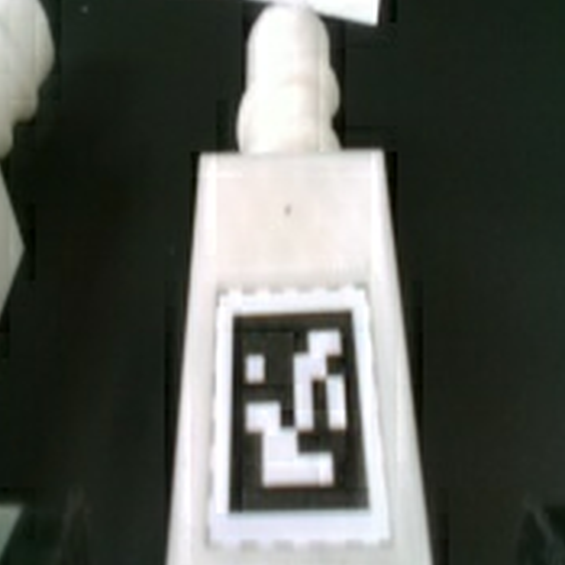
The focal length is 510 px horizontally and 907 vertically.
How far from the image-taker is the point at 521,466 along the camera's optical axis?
11.1 centimetres

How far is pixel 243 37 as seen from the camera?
16.6 centimetres

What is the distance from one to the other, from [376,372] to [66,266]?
88mm

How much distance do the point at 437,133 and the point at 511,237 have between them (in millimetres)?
27

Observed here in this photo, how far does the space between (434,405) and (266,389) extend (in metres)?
0.053

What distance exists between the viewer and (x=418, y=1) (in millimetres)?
173

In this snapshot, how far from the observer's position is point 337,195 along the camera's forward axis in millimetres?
94

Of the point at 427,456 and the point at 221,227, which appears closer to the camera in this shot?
the point at 221,227

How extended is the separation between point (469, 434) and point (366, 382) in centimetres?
4.7

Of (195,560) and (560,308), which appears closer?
(195,560)

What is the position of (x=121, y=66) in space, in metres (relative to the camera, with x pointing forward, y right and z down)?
(0.161, -0.051, -0.039)

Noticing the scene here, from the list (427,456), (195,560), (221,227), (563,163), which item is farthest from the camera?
(563,163)

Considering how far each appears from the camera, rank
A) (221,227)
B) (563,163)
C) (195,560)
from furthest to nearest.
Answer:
(563,163)
(221,227)
(195,560)

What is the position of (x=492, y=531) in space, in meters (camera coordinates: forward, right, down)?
(0.106, 0.043, 0.029)

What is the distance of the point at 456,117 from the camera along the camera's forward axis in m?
0.152

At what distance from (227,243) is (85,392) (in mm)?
49

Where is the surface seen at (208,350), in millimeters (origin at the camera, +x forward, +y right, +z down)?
(81, -12, 6)

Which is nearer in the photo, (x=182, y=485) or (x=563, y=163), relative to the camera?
(x=182, y=485)

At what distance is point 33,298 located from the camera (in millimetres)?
127

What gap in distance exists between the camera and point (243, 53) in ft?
0.535

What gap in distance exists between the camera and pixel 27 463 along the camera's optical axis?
0.111m

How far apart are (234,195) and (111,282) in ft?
0.165

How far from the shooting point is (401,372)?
0.260ft
